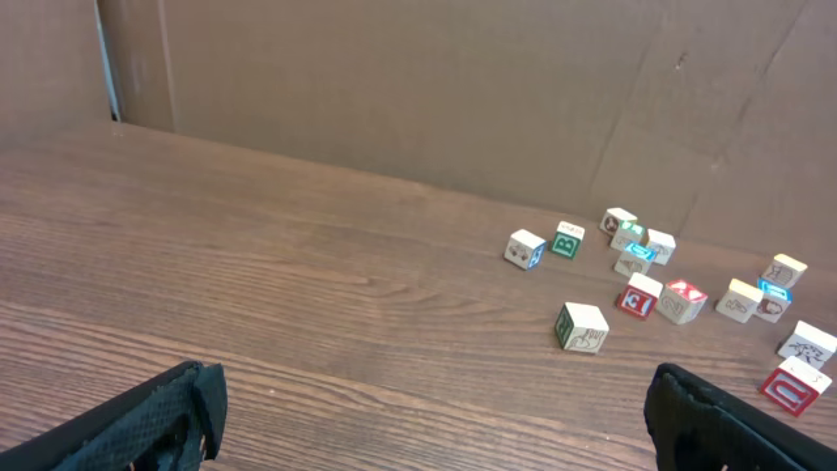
Operator: Pushing the letter cube located at (798, 383) from its left side in the image, would it travel toward the edge or the middle of the photo?
Robot: the edge
Operator: Suppose I rotate this shot 90° counterclockwise to make it portrait. Will the numbered cube located at (525, 249) sit lower or higher in the frame than the letter cube located at (798, 383)?
Robot: lower
Operator: If the photo is rotated 90 degrees clockwise, which ends up farther right: the numbered cube located at (525, 249) or the letter cube located at (798, 383)?
Robot: the numbered cube
